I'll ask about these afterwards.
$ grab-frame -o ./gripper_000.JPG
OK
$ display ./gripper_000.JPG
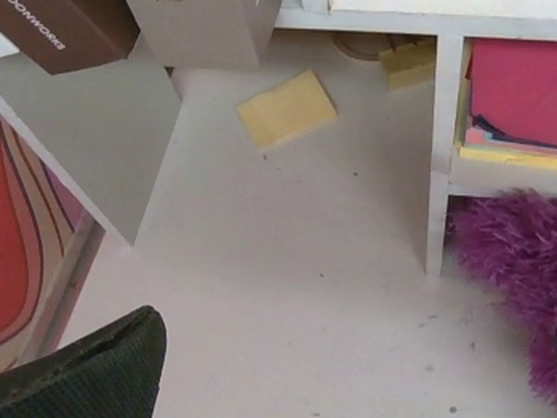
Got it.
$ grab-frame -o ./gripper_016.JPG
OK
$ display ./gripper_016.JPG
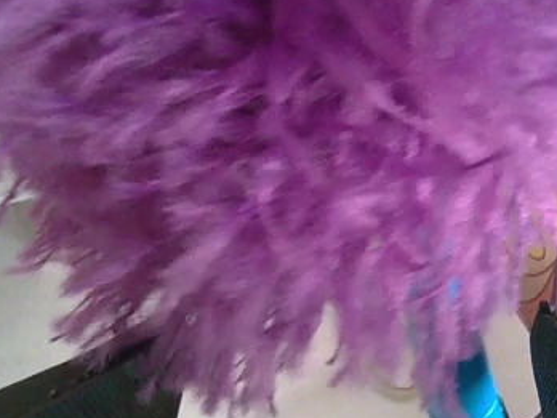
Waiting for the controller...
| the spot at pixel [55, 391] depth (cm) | 9.6 |
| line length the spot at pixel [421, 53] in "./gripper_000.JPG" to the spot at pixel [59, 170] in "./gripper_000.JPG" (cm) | 30.6 |
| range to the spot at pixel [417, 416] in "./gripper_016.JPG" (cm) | 62.8 |
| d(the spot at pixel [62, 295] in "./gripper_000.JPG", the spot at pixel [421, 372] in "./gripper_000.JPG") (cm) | 31.9 |
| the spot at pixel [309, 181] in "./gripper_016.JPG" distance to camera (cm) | 6.8 |
